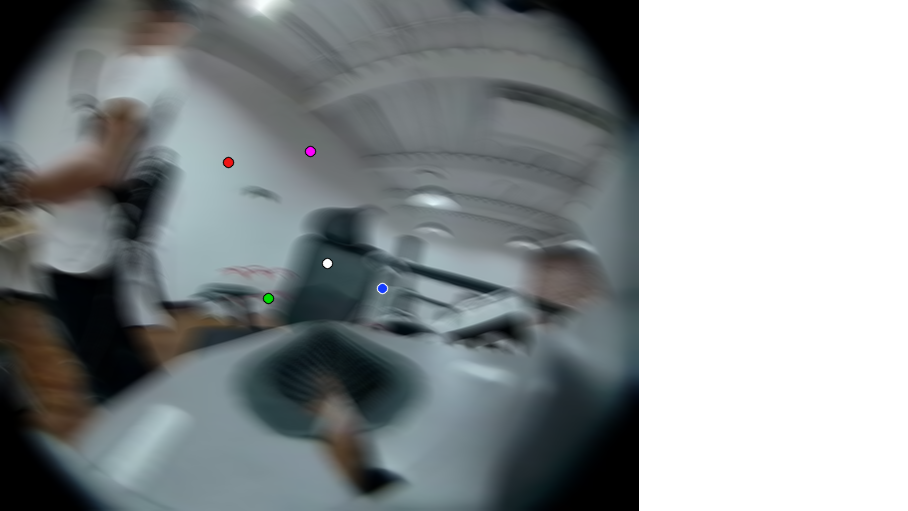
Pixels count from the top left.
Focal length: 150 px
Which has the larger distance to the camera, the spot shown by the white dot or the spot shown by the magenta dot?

the spot shown by the magenta dot

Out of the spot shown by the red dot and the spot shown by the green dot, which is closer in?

the spot shown by the red dot

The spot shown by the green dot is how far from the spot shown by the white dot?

1.38m

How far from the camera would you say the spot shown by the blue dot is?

0.18m

